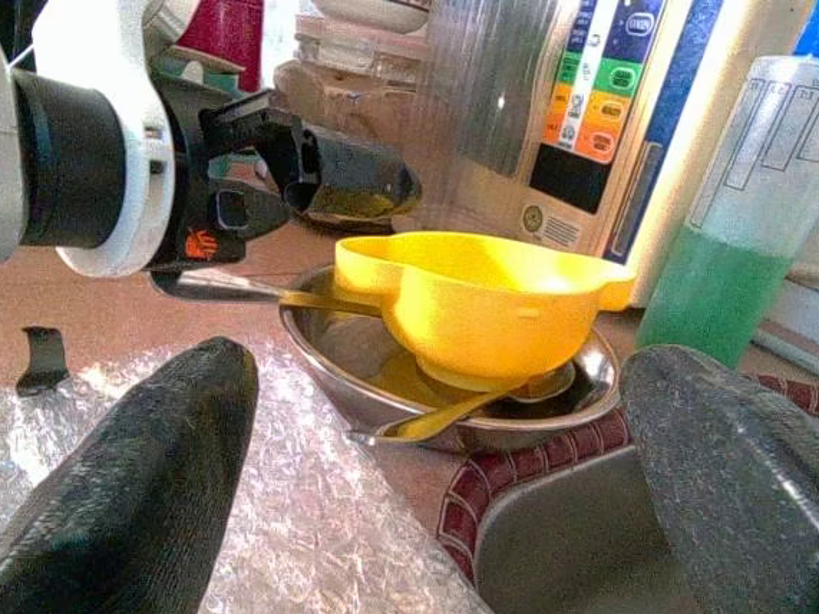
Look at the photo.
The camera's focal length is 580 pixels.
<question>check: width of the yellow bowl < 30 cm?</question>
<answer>yes</answer>
